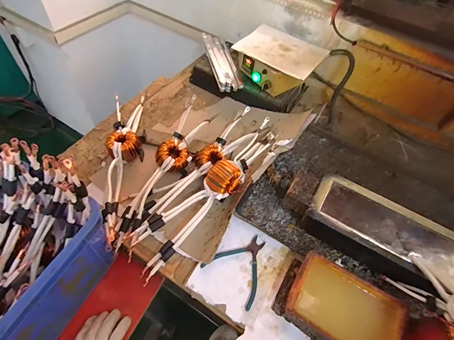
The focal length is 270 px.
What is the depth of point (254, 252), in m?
0.565
